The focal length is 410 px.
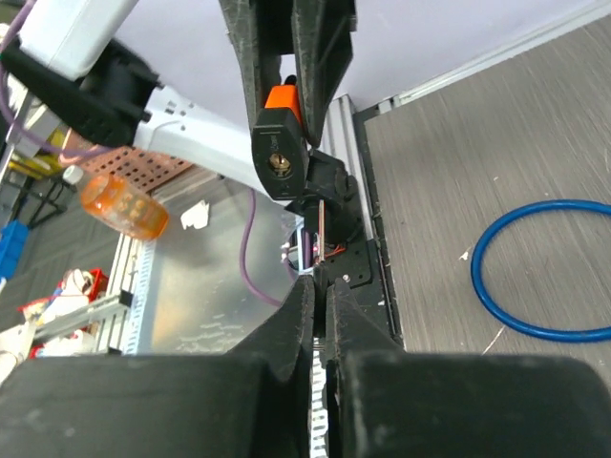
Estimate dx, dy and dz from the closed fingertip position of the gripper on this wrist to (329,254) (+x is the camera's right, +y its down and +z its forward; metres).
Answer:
(0.032, 0.018, 0.467)

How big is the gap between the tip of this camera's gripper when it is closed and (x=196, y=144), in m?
0.36

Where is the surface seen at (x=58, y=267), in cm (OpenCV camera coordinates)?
(-158.2, 25.0, 272.3)

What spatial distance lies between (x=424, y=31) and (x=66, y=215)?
9.984 feet

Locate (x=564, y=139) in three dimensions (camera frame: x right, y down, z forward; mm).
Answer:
(343, -118, 526)

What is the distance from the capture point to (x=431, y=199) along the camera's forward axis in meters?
0.59

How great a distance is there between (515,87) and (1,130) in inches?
26.75

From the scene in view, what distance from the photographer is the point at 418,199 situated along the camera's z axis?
599 millimetres

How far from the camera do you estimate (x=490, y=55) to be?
674mm

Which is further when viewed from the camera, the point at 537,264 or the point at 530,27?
the point at 530,27

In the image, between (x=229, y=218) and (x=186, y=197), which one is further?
(x=186, y=197)

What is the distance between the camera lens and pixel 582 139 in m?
0.51

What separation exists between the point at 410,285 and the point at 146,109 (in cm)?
37.8

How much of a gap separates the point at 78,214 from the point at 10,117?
278.9 centimetres

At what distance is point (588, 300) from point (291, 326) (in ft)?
1.48

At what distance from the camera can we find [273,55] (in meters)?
0.23

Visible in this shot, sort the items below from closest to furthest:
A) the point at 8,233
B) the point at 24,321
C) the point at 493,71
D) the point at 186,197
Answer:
the point at 493,71 → the point at 186,197 → the point at 24,321 → the point at 8,233

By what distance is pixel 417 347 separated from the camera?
1.611 ft

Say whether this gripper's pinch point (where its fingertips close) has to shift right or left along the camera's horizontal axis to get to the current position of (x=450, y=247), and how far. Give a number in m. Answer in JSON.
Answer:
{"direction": "right", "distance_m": 0.186}

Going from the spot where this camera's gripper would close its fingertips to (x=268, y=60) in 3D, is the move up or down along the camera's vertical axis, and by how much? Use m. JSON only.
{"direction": "up", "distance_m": 0.109}

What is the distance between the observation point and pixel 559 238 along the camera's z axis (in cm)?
46.8

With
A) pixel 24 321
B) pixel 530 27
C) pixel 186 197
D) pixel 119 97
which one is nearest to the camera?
pixel 119 97

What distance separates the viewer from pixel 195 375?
0.03 meters

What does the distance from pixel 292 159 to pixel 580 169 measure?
46.2 cm

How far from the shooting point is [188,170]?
958mm

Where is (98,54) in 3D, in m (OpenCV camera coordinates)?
(-0.187, -0.158, 0.384)
